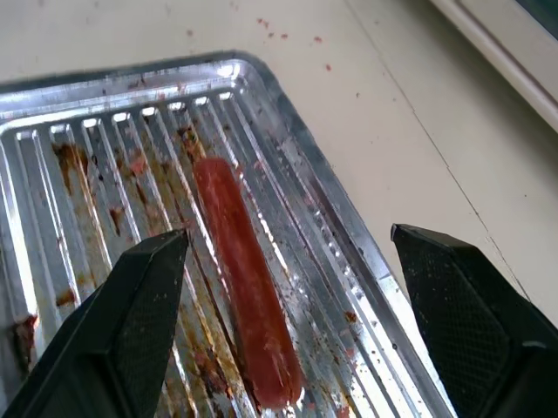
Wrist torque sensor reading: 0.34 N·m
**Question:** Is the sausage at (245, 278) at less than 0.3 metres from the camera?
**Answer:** yes

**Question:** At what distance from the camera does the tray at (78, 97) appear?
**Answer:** Roughly 0.155 metres from the viewpoint.

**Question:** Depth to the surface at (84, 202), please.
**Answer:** Depth: 0.138 metres.

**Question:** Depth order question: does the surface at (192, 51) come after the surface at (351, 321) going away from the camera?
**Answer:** yes

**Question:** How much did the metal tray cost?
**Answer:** I can't tell the tray's price from a photo.

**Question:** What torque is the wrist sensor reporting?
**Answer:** 0.34 N·m

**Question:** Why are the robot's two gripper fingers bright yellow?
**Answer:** The gripper fingers aren't yellow; they are black.

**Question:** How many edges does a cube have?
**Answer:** A cube has 12 edges.

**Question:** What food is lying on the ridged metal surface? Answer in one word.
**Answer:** Sausage

